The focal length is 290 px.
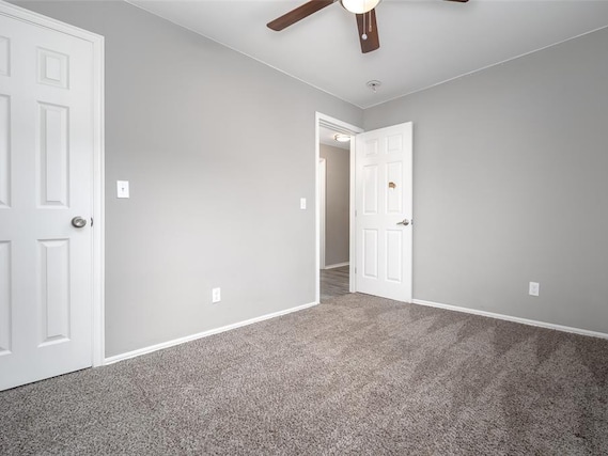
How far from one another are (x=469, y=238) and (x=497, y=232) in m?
0.26

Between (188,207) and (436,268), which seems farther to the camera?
(436,268)

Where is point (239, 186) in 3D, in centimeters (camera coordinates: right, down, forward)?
(-57, -37, 265)

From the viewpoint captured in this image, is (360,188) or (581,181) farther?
(360,188)

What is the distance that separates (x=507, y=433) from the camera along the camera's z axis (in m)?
1.25

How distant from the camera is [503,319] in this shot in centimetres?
269

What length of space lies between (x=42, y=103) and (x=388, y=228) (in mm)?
3180

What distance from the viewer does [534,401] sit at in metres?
1.47

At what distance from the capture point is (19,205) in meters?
1.72

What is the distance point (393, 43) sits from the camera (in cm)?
243

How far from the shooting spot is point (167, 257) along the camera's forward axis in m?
2.22

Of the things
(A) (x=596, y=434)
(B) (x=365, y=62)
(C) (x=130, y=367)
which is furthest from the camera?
(B) (x=365, y=62)

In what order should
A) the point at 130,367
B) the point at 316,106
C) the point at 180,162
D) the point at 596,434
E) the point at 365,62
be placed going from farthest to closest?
1. the point at 316,106
2. the point at 365,62
3. the point at 180,162
4. the point at 130,367
5. the point at 596,434

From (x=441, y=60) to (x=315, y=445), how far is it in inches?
124

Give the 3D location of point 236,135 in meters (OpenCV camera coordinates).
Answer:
(-0.59, -0.82, 2.61)

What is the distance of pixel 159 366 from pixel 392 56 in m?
3.09

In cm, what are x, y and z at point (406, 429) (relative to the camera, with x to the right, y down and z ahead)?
(46, 90, 129)

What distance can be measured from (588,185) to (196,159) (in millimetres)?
3162

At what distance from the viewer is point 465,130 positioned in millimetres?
2970

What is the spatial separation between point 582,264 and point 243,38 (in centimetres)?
336

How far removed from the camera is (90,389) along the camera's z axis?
1.69 metres

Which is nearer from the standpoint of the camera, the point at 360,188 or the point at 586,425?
the point at 586,425

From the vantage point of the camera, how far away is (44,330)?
1.80 meters
